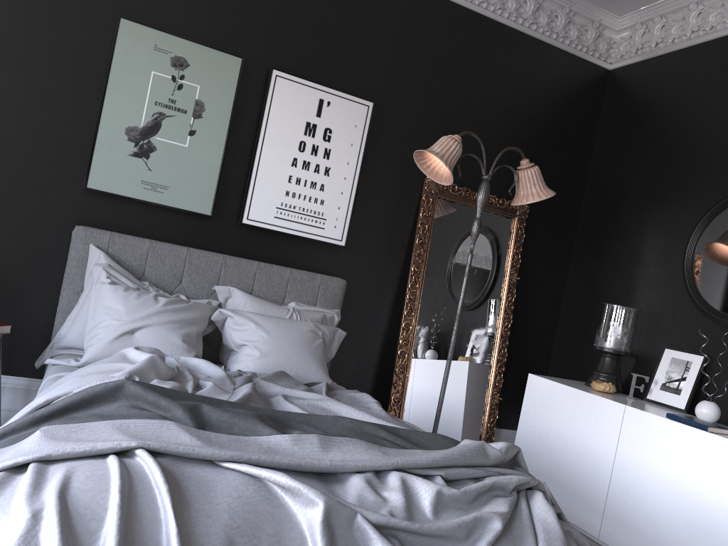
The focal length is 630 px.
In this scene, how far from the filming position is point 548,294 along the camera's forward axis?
538 cm

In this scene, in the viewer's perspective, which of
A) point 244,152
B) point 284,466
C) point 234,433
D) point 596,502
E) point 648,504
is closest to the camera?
point 284,466

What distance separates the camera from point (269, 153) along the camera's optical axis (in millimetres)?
4259

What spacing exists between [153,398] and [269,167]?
8.09 feet

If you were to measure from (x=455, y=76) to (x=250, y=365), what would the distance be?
9.09 feet

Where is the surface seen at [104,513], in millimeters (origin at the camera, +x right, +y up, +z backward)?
(-649, -569, -1574)

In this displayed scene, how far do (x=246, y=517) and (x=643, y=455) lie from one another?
2788 millimetres

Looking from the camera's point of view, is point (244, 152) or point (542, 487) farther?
point (244, 152)

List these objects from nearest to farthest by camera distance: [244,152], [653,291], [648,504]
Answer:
[648,504], [244,152], [653,291]

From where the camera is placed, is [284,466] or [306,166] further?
[306,166]

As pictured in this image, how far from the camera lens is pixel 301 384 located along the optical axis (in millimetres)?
3316

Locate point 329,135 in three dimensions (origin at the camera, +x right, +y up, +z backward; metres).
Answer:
(-0.24, 1.05, -4.42)

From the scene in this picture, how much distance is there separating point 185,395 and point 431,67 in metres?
3.43

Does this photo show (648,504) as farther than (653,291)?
No

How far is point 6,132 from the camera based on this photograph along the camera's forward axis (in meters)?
3.68

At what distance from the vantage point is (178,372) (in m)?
2.79

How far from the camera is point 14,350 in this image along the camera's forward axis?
3.79 m

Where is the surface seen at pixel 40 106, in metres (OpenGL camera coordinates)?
(-1.92, 1.06, -3.73)

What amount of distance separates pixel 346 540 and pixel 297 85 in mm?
3290

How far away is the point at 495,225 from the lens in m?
5.05

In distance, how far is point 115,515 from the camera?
154 centimetres

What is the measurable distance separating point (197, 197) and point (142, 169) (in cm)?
37

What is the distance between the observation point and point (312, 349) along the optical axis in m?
3.78
